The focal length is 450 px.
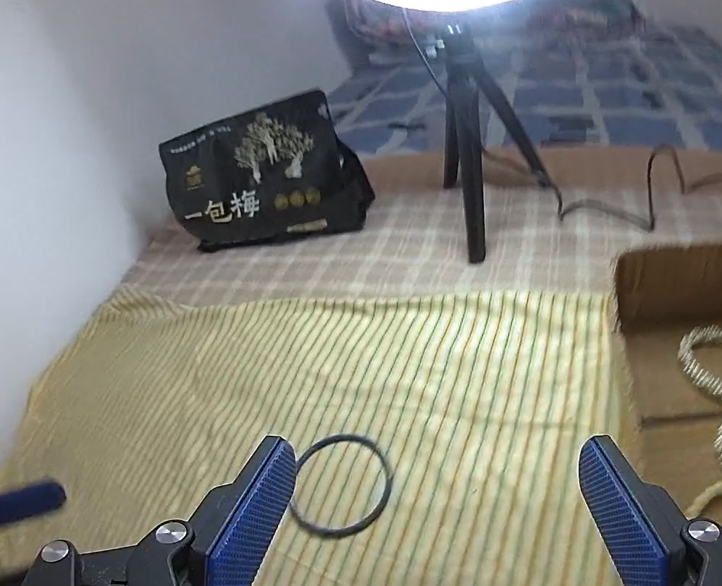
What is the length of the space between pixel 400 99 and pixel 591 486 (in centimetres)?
84.0

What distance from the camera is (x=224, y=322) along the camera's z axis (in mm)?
415

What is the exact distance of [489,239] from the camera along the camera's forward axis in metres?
0.390

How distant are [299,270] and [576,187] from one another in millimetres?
294

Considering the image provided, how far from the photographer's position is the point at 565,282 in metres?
0.319

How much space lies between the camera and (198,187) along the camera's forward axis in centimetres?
49.4

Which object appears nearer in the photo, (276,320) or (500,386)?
(500,386)

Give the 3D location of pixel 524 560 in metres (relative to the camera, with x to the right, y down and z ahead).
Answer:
(0.079, 0.138, 0.187)

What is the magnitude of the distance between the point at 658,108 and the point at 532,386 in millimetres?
572

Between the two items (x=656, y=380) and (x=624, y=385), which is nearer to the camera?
(x=624, y=385)

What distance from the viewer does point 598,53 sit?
0.804m

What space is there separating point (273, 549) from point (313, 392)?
0.119 metres

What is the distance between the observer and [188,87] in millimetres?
663

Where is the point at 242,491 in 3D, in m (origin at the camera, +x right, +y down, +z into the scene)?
(-0.028, 0.043, 0.089)

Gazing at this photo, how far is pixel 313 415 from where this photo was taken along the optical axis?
0.307 meters

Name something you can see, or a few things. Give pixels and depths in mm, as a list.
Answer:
- black printed bag (262, 182): 469 mm
- black tripod (465, 182): 369 mm

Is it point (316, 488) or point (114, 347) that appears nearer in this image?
point (316, 488)

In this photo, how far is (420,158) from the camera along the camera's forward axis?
548mm
